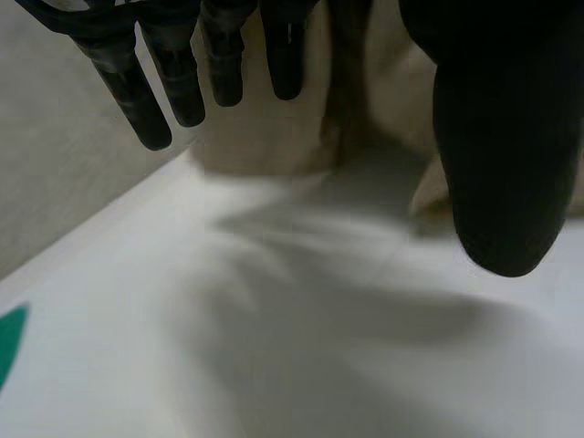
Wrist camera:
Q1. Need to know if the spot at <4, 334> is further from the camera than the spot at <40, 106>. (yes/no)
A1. no

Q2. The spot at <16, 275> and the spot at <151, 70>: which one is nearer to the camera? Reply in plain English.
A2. Of the spot at <16, 275> and the spot at <151, 70>, the camera is closer to the spot at <16, 275>.

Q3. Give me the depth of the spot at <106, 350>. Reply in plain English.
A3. The spot at <106, 350> has a depth from the camera of 20.5 centimetres.

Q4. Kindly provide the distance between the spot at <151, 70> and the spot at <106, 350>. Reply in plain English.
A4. The distance from the spot at <151, 70> to the spot at <106, 350> is 53.0 centimetres.

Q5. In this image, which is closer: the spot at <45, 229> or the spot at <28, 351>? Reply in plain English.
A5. Weighing the spot at <45, 229> against the spot at <28, 351> for camera distance, the nearer is the spot at <28, 351>.

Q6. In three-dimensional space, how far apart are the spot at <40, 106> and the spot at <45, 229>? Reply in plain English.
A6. Straight-line distance, the spot at <40, 106> to the spot at <45, 229>: 17.9 centimetres.

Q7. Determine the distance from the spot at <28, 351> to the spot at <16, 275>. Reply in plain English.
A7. Between the spot at <28, 351> and the spot at <16, 275>, the distance is 30.2 centimetres.

